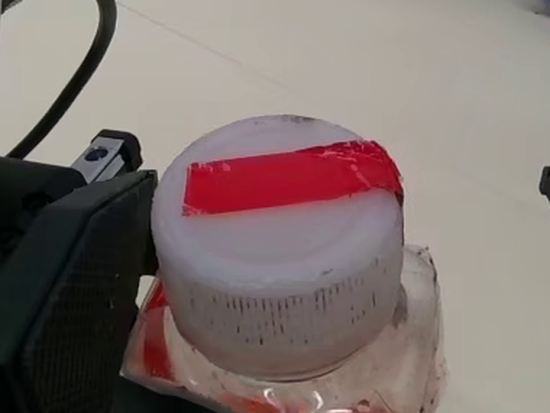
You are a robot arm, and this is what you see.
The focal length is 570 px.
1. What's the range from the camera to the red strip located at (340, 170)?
about 98 millimetres
